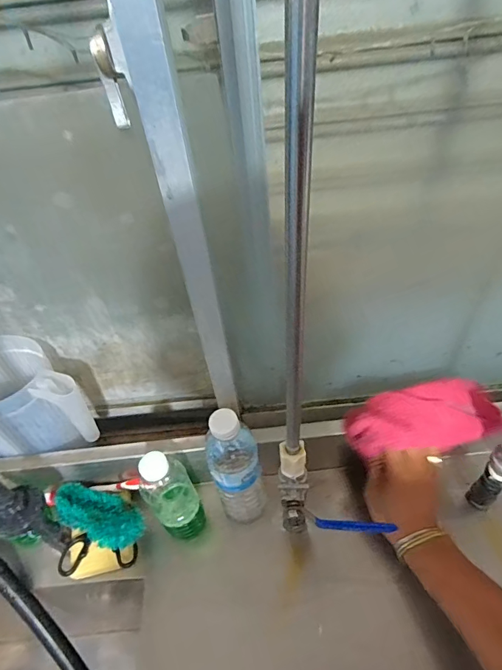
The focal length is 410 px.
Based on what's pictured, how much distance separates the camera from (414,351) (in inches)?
22.27

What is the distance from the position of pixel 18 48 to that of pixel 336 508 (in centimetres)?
73.4

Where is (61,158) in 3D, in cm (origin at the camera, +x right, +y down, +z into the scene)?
(-18.1, -16.8, 39.2)

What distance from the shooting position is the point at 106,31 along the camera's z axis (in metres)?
0.298

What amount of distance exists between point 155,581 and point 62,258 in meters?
0.429

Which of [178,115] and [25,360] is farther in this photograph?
[25,360]

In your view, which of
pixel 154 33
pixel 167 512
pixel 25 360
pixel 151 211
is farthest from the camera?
pixel 25 360

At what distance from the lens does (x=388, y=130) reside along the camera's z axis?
0.558 metres

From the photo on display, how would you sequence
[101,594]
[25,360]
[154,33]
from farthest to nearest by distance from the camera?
[101,594]
[25,360]
[154,33]

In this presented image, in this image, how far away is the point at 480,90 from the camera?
1.793ft

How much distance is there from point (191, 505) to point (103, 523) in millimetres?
111

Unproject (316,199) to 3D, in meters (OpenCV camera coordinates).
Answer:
(0.100, -0.205, 0.624)

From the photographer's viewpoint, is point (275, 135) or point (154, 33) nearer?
point (154, 33)

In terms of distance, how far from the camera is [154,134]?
1.100 feet

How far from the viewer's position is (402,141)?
0.568m

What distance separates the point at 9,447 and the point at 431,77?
729 millimetres

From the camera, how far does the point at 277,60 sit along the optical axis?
0.500m

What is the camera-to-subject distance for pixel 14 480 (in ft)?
1.849

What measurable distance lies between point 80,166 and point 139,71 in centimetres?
12.8

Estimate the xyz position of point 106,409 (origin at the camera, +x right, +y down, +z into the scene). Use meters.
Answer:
(-0.239, 0.123, 0.678)

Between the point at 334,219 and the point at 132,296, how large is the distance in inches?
13.04

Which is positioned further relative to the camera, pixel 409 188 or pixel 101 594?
pixel 101 594

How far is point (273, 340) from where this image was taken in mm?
537
